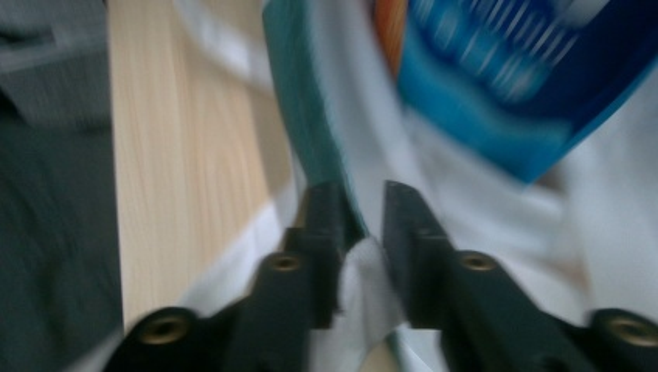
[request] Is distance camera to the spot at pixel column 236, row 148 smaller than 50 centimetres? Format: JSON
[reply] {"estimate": true}
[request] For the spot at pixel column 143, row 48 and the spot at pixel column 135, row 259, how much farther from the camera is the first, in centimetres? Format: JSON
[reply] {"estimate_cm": 5.1}
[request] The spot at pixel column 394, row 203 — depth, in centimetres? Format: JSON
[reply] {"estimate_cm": 9.1}
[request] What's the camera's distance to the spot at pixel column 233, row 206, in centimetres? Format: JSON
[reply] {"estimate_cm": 18.8}
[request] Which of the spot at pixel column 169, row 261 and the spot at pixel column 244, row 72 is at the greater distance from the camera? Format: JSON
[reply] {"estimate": "spot at pixel column 244, row 72"}
